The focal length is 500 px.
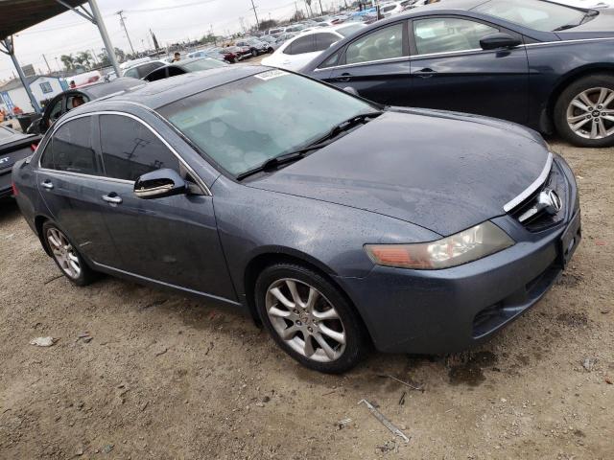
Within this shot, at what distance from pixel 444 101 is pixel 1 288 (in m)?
4.93

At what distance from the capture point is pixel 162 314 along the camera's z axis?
3.78m

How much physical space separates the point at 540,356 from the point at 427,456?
850 millimetres

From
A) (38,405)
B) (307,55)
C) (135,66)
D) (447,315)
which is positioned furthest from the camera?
(135,66)

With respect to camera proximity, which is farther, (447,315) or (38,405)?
(38,405)

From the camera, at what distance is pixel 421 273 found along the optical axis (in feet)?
7.06

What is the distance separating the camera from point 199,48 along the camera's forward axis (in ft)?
252

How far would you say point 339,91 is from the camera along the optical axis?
12.7 ft

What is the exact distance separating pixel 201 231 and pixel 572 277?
88.7 inches

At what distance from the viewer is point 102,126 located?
3459mm

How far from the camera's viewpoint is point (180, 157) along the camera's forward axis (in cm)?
285

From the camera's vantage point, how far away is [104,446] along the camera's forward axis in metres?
2.63

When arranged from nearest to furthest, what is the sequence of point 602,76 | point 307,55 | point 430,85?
point 602,76, point 430,85, point 307,55

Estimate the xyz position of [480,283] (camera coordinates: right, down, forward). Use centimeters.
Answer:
(74, 23, 215)

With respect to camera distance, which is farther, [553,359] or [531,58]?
[531,58]

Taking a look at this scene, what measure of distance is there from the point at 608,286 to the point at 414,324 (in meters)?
1.46

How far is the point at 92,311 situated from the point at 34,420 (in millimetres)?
1224

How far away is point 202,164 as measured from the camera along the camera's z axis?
9.23 ft

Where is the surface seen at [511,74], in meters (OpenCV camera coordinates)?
(2.03, -1.54, 4.98)

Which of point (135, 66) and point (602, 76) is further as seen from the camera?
point (135, 66)

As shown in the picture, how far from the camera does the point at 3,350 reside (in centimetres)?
382

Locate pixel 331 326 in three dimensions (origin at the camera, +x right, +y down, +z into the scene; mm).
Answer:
(126, 495, 2584)

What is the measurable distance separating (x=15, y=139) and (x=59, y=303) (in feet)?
13.9
